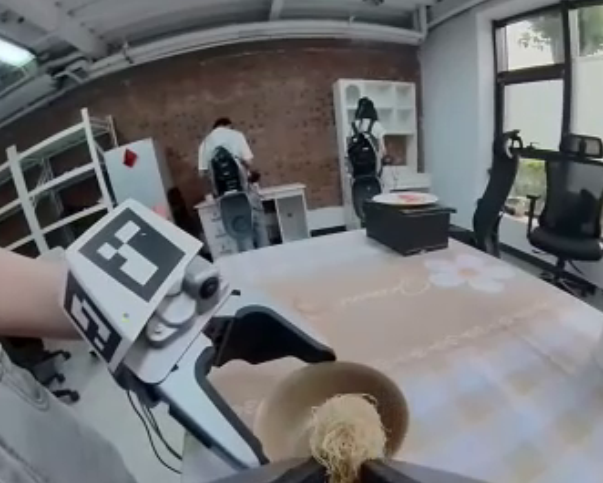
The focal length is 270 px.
distance from camera to the surface at 449,398 in m?
0.20 metres
Camera-to-surface at 239,113 range in m?
3.29 metres
From this vantage point, how far off is the surface at 388,143 in m?
3.52 metres
Depth to the surface at 172,217, please. [m]
2.83 metres
So how far away from us is the surface at 354,88 in this picture in m?
3.21 metres
what's the real distance the surface at 239,113 to the surface at 388,143
[m]
1.84 metres
Please give distance of the surface at 172,217 from the surface at 246,265. [m]
2.48 metres
camera to the surface at 565,476 distance pls
[m]
0.10 metres
